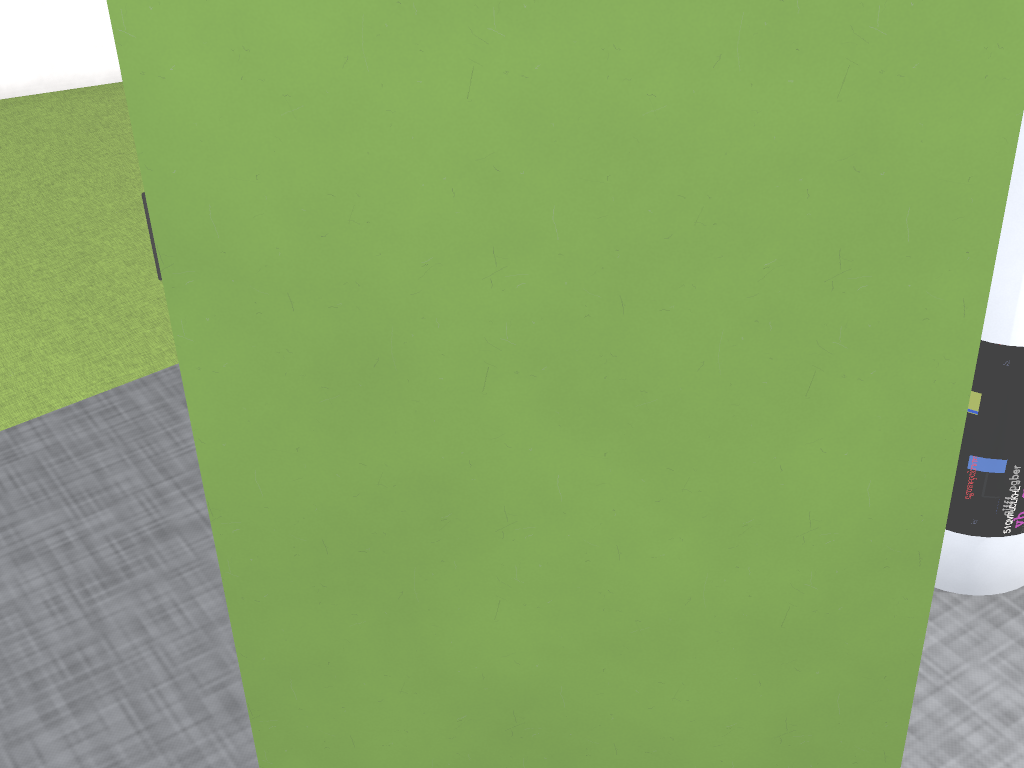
**Question:** Depth estimate for the spot at pixel [806, 310], please. I need it in cm.
**Answer:** 38.4 centimeters

**Question:** Is the spot at pixel [761, 55] or the spot at pixel [965, 532] the nearer one?
**Answer:** The spot at pixel [761, 55]

**Question:** what is distance of the spot at pixel [50, 379] to the camera
I need it in cm.
**Answer:** 236.4 centimeters

**Question:** How far away from the viewer does the spot at pixel [1020, 481] sit? I need it in cm.
**Answer:** 72.4 centimeters

**Question:** Let me know the depth of the spot at pixel [334, 729]. I need it in cm.
**Answer:** 49.1 centimeters

**Question:** Estimate depth: the spot at pixel [405, 585]. I need it in cm.
**Answer:** 45.1 centimeters

